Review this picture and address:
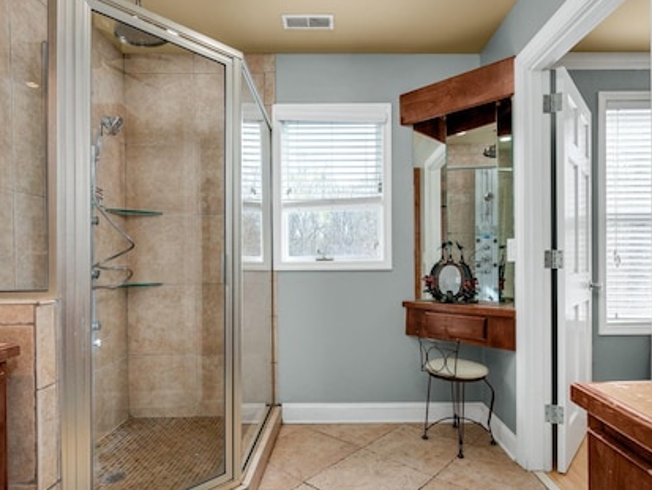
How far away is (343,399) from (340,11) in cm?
240

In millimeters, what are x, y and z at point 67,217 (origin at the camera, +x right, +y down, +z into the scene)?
(-875, -87, 1405)

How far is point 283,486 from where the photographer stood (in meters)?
1.91

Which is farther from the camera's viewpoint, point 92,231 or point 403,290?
point 403,290

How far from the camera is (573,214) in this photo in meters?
2.03

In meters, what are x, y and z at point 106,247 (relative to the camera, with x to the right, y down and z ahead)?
(-0.96, 0.02, 1.80)

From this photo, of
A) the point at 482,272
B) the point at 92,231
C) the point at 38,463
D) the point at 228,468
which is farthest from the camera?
the point at 482,272

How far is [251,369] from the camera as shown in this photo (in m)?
2.21

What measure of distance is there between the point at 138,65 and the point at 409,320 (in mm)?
2038

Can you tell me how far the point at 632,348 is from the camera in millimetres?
2596

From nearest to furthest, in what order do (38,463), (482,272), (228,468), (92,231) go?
1. (38,463)
2. (92,231)
3. (228,468)
4. (482,272)

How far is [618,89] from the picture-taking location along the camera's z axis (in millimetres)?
2659

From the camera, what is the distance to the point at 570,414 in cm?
195

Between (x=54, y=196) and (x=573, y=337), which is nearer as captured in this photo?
(x=54, y=196)

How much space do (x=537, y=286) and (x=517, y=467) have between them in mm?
983

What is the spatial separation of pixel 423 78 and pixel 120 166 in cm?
197

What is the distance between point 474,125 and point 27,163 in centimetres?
216

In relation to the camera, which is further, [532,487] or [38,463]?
[532,487]

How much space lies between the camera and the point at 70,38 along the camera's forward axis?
4.75 ft

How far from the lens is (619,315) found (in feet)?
8.62

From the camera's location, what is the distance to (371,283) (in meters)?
2.66

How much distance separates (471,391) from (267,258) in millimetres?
1642

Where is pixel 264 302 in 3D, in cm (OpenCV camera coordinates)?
(-38, 38, 253)
